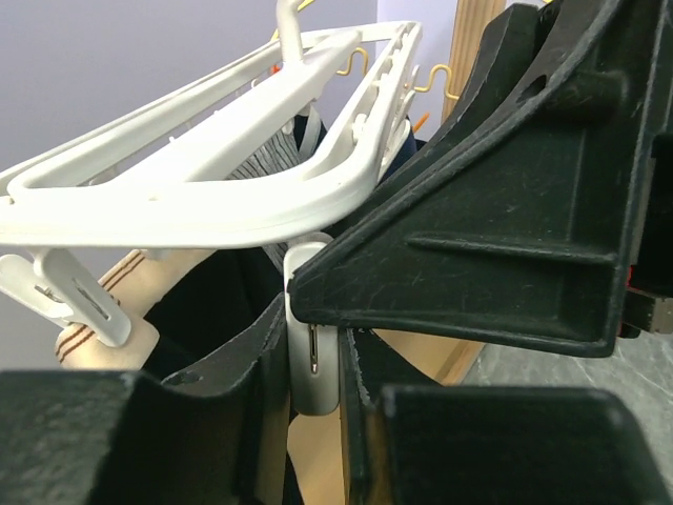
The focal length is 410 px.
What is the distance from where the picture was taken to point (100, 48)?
0.419 m

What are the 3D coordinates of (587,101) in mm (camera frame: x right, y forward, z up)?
(60, 96, 36)

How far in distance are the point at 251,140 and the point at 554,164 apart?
11.1 cm

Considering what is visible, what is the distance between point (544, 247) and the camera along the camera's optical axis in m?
0.103

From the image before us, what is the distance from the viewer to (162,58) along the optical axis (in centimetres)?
47.2

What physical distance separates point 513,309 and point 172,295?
7.93 inches

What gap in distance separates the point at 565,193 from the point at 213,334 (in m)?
0.240

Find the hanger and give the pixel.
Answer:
(210, 200)

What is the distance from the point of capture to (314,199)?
0.332ft

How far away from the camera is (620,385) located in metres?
0.599

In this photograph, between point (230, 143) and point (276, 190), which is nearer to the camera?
point (276, 190)

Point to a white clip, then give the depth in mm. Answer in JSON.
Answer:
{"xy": [313, 368], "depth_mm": 119}

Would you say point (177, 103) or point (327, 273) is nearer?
point (327, 273)

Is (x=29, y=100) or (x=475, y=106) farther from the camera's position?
(x=29, y=100)

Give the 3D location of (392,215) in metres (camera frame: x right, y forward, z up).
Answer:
(0.015, 0.108, 0.010)

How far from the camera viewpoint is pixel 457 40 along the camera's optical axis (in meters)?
0.462

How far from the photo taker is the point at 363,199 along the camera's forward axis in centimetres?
10.8

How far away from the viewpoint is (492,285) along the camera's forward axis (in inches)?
4.29

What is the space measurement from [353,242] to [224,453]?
6.4 cm
